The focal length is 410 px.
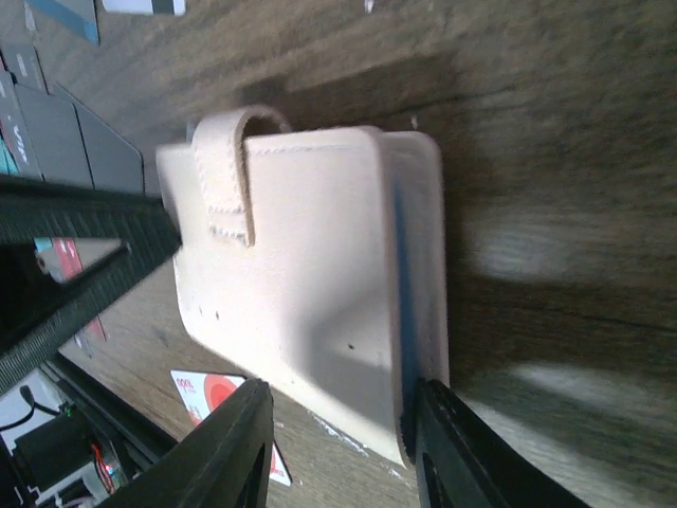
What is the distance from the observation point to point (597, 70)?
0.062 metres

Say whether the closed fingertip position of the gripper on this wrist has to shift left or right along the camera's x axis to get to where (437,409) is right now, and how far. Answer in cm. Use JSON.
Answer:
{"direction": "right", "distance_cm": 1.7}

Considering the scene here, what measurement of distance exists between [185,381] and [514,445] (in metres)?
0.181

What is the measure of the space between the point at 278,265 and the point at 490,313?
0.159 ft

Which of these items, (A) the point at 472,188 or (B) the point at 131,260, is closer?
(A) the point at 472,188

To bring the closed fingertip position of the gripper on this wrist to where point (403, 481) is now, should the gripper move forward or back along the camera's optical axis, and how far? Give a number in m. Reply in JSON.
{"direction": "forward", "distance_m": 0.032}

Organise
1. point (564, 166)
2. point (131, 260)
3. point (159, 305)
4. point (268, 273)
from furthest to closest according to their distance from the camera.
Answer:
point (159, 305), point (131, 260), point (268, 273), point (564, 166)

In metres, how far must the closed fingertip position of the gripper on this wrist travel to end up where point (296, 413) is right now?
0.069

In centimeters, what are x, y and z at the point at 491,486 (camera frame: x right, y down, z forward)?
(2.0, 3.1, 5.4)

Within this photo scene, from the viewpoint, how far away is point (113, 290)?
0.441 feet

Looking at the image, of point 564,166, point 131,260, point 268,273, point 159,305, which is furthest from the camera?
point 159,305

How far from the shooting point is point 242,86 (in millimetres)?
115

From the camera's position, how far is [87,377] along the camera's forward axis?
17.51 inches

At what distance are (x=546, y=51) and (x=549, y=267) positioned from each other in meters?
0.037

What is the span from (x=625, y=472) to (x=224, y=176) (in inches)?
4.19

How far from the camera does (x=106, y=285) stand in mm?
132

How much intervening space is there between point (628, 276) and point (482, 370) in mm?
38

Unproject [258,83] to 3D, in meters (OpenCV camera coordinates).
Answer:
(-0.021, -0.046, 0.110)

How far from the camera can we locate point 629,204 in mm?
65

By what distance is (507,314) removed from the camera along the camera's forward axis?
85 millimetres

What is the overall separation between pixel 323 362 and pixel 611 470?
0.062 metres

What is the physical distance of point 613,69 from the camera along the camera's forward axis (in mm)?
60

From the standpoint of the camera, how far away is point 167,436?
12.15 inches

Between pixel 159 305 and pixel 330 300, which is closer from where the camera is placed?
pixel 330 300

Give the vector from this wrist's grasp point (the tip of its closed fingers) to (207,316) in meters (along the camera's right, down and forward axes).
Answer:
(-0.044, -0.014, 0.040)

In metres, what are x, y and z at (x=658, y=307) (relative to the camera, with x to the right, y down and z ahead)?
(0.053, 0.009, 0.067)

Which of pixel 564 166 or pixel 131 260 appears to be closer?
pixel 564 166
